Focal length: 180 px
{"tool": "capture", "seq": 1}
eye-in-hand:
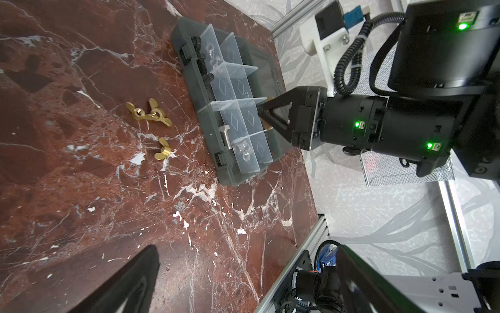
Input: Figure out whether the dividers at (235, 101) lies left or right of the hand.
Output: Left, as far as I can tell.
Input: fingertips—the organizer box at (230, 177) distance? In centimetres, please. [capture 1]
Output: Estimated at 23.5 cm.
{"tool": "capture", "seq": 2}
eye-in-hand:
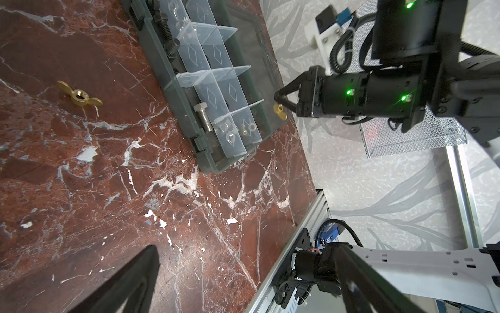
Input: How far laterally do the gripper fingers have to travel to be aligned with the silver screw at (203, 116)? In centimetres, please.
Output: About 7.8 cm to the left.
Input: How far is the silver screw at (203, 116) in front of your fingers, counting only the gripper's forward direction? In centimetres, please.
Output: 25.6 cm from the fingertips.
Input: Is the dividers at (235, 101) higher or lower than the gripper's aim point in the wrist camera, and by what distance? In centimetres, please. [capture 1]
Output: Go 1.8 cm up.
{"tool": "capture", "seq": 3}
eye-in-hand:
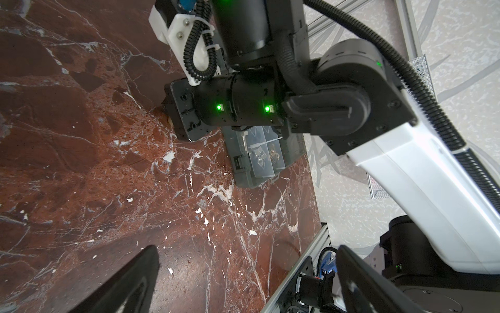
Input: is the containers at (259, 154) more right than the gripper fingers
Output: yes
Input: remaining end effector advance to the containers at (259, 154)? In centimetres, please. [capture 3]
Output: About 29.9 cm along the axis.
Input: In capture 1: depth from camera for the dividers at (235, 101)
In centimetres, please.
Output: Maybe 35.8 cm.
